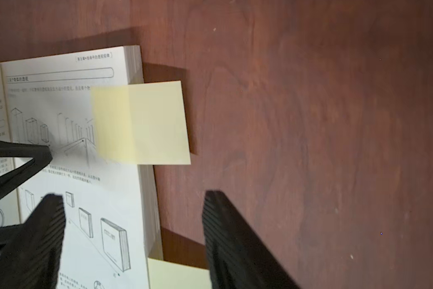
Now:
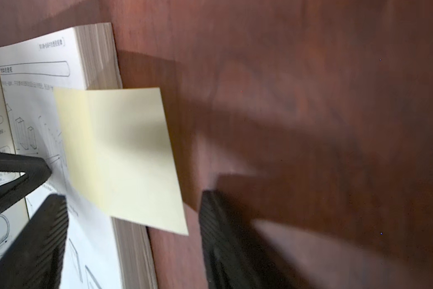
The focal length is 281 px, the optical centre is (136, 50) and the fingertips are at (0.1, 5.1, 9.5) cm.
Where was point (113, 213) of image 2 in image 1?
[139, 162]
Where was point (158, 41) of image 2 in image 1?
[176, 57]
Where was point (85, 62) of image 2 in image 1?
[128, 68]
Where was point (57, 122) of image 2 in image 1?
[88, 112]
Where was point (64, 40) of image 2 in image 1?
[112, 54]
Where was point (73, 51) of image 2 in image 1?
[120, 60]
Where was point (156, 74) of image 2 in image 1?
[172, 76]
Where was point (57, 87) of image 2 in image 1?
[96, 86]
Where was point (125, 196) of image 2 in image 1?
[150, 149]
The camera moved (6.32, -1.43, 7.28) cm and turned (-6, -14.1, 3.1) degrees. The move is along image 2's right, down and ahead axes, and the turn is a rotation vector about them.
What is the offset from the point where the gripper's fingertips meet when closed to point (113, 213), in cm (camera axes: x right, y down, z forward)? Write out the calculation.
Match in image 1: (139, 162)
Lens distortion: small
Corrected for the turn = (139, 162) rotated by (6, 14.1, -3.1) degrees = (214, 130)
Parallax in x = 214 - 113 = 101 px
Pixels from centre = 214 - 136 = 78 px
Depth = (focal length * move right - pixels from centre * move ahead) / parallax = (281 * 6.32 - 78 * 7.28) / 101 = (1775.92 - 567.84) / 101 = 1208.08 / 101 = 12.0 cm
Right of the camera: about -1.0 cm
Down from the camera: about 6.5 cm
From the fingertips = (right, down, depth) - fingertips = (-1.0, 6.5, 12.0) - (0.1, 5.1, 9.5) = (-1.1, 1.4, 2.5) cm
Between the fingers? no
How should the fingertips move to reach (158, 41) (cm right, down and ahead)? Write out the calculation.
Match in image 1: (176, 57)
Lens distortion: small
Corrected for the turn = (176, 57) rotated by (6, 14.1, -3.1) degrees = (251, 23)
Parallax in x = 251 - 158 = 93 px
Pixels from centre = 251 - 136 = 115 px
Depth = (focal length * move right - pixels from centre * move ahead) / parallax = (281 * 6.32 - 115 * 7.28) / 93 = (1775.92 - 837.2) / 93 = 938.72 / 93 = 10.1 cm
Right of the camera = (x - centre x) * depth / focal length = (158 - 136) * 10.1 / 281 = 0.8 cm
Down from the camera = (y - centre y) * depth / focal length = (41 - 50) * 10.1 / 281 = -0.3 cm
From the fingertips = (right, down, depth) - fingertips = (0.8, -0.3, 10.1) - (0.1, 5.1, 9.5) = (0.7, -5.4, 0.6) cm
Between the fingers? no
